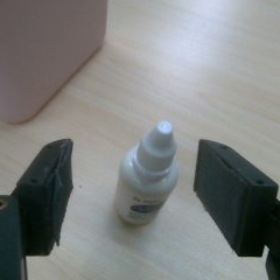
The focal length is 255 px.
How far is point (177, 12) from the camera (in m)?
0.311
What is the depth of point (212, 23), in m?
0.301
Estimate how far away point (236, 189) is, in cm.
7.4
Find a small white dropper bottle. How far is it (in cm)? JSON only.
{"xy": [146, 175], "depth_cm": 11.6}
